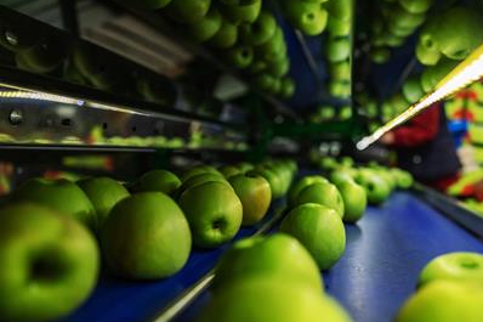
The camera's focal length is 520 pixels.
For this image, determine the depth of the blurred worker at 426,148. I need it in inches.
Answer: 145.8 in.
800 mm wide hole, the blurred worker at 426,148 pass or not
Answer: Yes.
